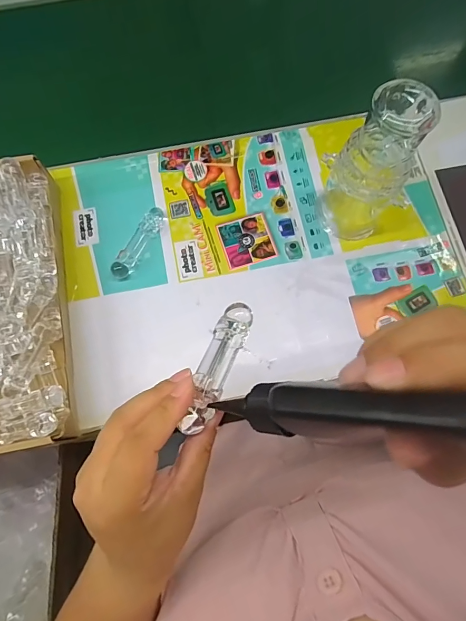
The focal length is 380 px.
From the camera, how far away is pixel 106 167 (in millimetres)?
485

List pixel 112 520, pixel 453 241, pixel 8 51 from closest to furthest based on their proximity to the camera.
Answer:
pixel 112 520, pixel 453 241, pixel 8 51

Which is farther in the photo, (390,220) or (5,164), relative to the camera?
(390,220)

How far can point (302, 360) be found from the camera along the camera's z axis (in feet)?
1.386

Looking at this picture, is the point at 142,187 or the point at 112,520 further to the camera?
the point at 142,187

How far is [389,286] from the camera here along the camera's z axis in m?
0.444

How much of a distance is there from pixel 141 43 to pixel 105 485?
664mm

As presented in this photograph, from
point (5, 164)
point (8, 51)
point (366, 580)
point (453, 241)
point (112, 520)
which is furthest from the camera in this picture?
point (8, 51)

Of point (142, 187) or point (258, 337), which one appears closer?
point (258, 337)

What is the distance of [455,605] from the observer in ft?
0.650

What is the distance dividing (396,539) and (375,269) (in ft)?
0.974

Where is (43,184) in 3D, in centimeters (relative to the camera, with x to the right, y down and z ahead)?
(-20.7, -13.7, 41.0)

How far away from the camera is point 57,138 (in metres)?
0.617

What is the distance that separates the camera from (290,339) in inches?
16.82

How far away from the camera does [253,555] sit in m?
0.262

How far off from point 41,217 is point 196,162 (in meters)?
0.200

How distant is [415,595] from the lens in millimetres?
207

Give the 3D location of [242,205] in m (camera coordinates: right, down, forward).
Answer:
(0.012, -0.132, 0.473)

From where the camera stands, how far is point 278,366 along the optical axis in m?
0.422

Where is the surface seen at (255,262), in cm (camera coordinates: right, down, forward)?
(2.8, -5.8, 45.4)

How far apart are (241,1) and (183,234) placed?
0.453 meters

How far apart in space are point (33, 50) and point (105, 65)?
0.334 feet

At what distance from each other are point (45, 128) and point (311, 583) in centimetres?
69.0
